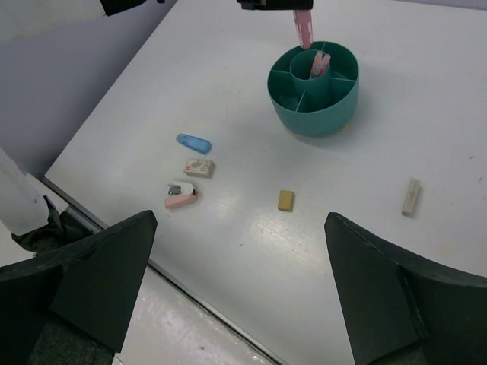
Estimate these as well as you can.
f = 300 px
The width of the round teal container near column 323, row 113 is 5.9 in.
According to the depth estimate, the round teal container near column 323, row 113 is 18.1 in from the camera.
